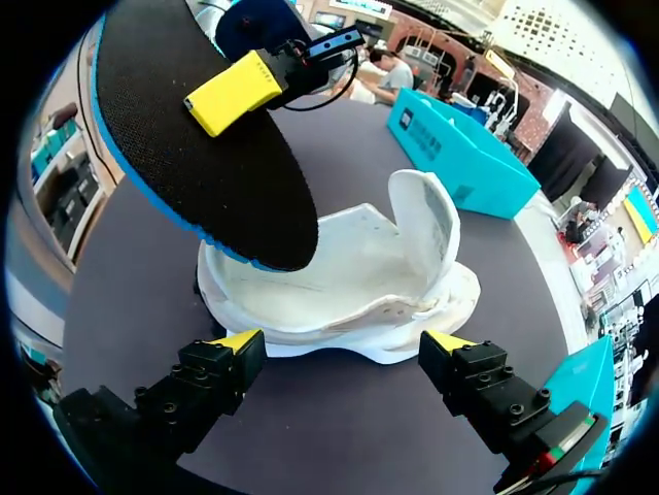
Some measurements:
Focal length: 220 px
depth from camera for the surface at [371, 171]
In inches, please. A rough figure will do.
Roughly 15 in.
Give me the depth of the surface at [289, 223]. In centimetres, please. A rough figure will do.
Roughly 10 cm.
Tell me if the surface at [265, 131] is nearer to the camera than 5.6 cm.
No.
